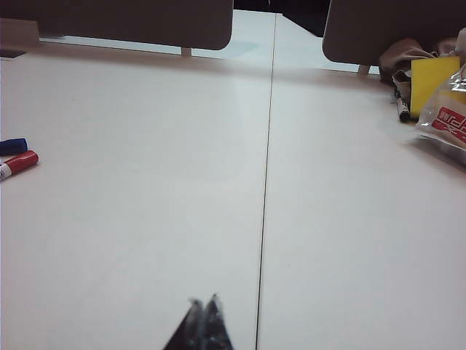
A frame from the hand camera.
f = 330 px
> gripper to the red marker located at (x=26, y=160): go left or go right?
Confirmed: left.
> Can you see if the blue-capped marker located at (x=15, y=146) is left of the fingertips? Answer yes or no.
yes
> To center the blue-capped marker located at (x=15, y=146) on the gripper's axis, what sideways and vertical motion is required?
Move 24.7 cm left and 8.8 cm down.
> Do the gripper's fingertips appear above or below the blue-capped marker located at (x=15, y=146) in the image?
The gripper's fingertips appear below the blue-capped marker located at (x=15, y=146) in the image.
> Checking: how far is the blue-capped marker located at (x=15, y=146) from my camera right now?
Looks like 37.6 cm.
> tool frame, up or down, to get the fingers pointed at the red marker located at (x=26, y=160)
Move the gripper down.
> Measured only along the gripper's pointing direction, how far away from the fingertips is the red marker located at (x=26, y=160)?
Around 24.4 cm to go.
